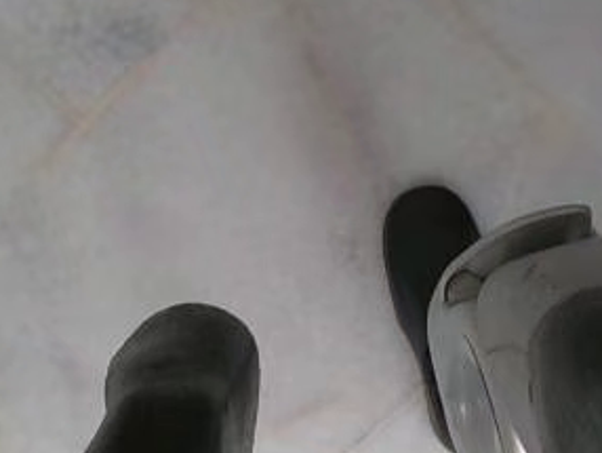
The actual distance between the spot at (78, 401) and the spot at (230, 163) is close to 20.1 centimeters.
As the crow flies, the spot at (436, 435) to the spot at (445, 178) is 17.7 centimeters.
In this image, the depth of the spot at (131, 243) is roughly 59.7 centimeters.
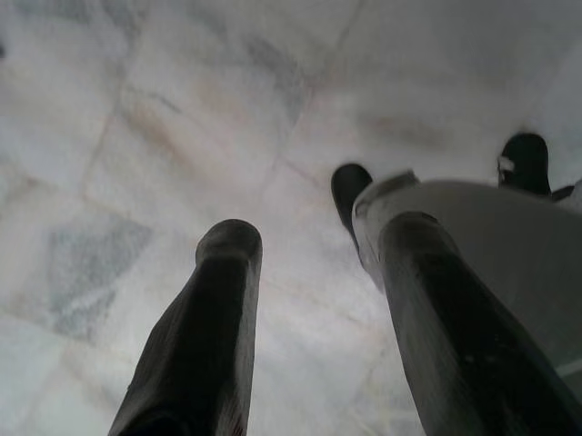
The actual distance between the spot at (214, 187) and the spot at (220, 96) is close to 13.8 centimeters.
As the crow flies, the spot at (95, 194) to the spot at (114, 181) is 3.8 centimeters.
In this image, the depth of the spot at (95, 194) is roughly 58.3 centimeters.
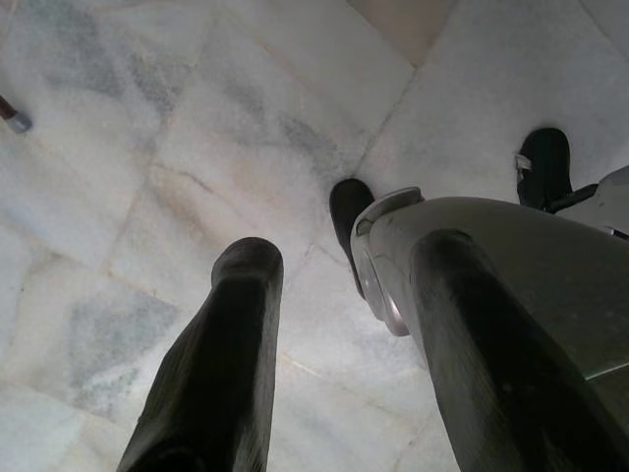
The actual distance between the spot at (93, 326) and the spot at (550, 16) is close to 79.5 centimeters.
As the crow flies, the spot at (417, 268) to the spot at (200, 314) is 5.3 centimeters.
In this image, the depth of the spot at (128, 410) is roughly 64.5 centimeters.
